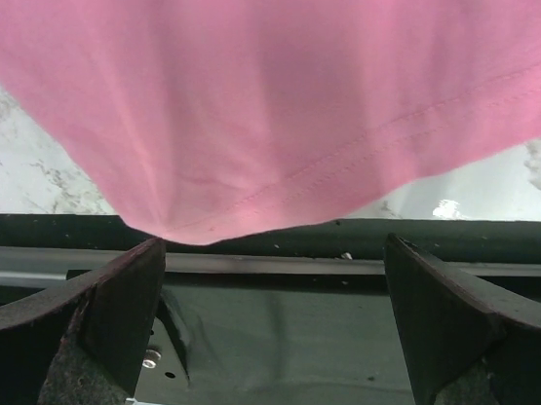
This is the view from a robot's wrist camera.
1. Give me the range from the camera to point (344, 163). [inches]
Looks like 5.0 inches.
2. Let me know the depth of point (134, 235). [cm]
Roughly 18.7 centimeters from the viewpoint.
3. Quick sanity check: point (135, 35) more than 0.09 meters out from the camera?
yep
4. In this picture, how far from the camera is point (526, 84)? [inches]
Estimated at 4.1 inches.
